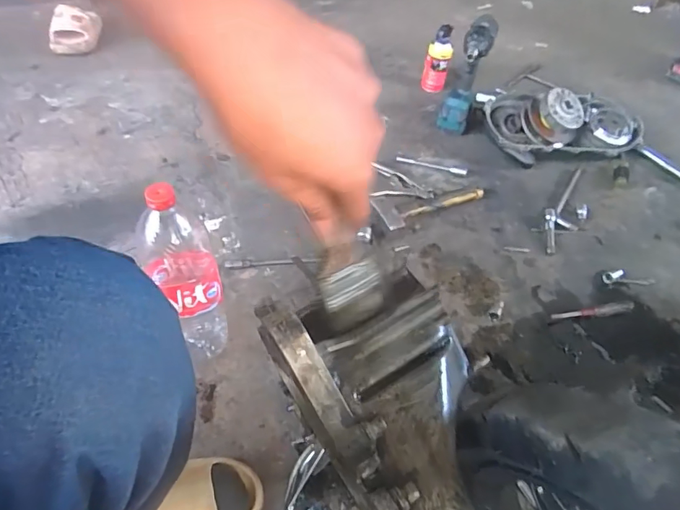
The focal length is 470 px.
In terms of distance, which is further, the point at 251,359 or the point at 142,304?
the point at 251,359

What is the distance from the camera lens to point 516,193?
1127 millimetres

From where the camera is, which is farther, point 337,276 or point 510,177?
point 510,177

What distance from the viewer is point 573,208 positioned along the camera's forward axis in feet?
3.520

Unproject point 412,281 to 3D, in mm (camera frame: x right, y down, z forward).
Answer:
(58, 23, 377)

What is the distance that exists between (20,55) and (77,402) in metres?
1.514

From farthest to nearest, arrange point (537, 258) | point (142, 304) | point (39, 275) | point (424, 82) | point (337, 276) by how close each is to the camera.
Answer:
point (424, 82), point (537, 258), point (337, 276), point (142, 304), point (39, 275)

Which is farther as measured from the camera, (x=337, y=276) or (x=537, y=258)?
(x=537, y=258)

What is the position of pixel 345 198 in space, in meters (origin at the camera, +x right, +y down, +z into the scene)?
(0.003, -0.030, 0.263)

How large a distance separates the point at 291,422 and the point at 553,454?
49.4 cm

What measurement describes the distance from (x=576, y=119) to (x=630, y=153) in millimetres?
237

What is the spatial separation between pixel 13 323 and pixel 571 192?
1.164m

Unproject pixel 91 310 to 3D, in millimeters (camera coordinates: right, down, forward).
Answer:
(-109, 25, 207)

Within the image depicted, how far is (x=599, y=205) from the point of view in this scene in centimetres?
110.2

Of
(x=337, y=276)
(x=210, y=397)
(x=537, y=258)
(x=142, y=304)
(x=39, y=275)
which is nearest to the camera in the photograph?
(x=39, y=275)

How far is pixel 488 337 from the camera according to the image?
2.750 ft

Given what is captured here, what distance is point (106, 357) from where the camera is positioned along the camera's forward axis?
199 millimetres

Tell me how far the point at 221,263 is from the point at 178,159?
0.370m

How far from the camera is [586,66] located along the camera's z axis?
1587 millimetres

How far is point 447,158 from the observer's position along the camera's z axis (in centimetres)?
120.0

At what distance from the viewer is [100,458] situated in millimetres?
198

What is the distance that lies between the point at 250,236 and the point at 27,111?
691 millimetres

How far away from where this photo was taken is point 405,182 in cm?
110.4
